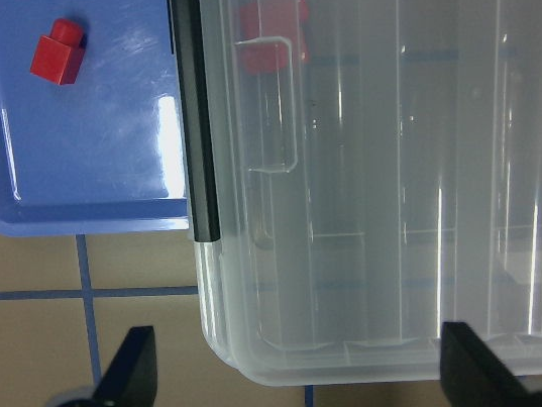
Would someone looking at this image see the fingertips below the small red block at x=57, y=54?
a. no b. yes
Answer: b
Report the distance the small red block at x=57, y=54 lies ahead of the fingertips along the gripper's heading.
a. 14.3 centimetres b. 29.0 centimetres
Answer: b
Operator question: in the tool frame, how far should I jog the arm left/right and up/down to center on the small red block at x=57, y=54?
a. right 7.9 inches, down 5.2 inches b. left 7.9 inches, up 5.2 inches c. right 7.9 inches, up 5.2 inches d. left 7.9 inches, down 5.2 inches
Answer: b
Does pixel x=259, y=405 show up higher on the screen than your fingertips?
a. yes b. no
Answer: b
